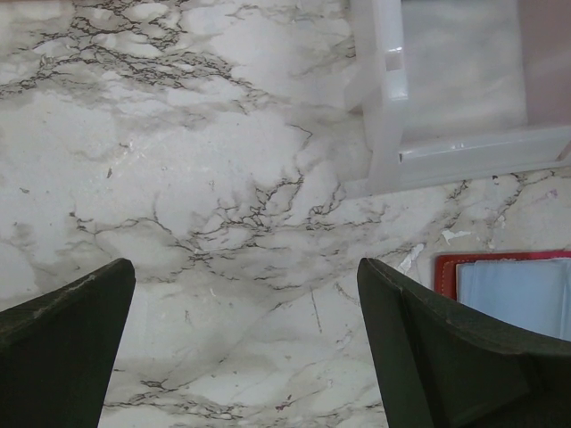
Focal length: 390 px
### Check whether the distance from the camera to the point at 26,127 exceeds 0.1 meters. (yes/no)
yes

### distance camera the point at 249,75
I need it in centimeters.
23.4 centimeters

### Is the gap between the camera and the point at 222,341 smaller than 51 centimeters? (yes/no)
yes

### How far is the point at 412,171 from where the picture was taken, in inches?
8.0 inches

